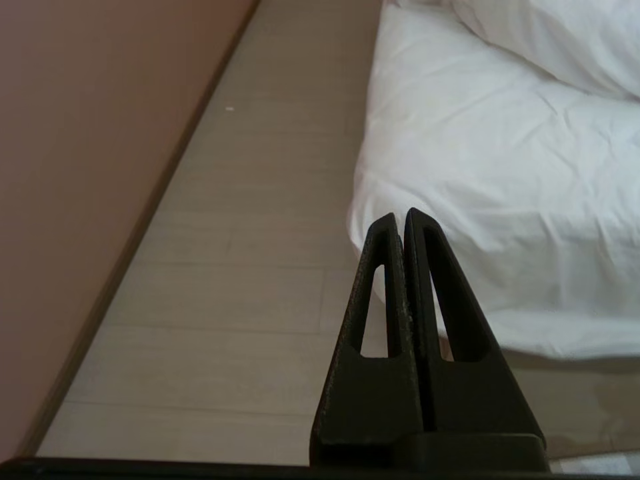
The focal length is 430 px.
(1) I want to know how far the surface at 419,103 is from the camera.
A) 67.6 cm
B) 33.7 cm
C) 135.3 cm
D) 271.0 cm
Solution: A)
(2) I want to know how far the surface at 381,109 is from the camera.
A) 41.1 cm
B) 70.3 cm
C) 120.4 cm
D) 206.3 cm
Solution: B)
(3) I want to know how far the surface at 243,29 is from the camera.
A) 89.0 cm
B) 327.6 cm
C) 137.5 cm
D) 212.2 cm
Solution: D)
